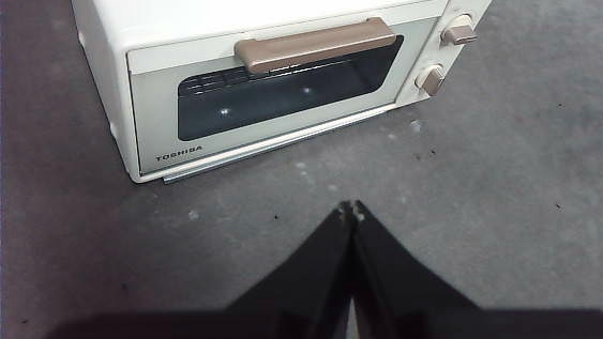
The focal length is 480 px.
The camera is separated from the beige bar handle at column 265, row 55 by 14.3 inches.
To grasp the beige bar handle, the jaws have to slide left.
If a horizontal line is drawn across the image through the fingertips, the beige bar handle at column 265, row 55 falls above it.
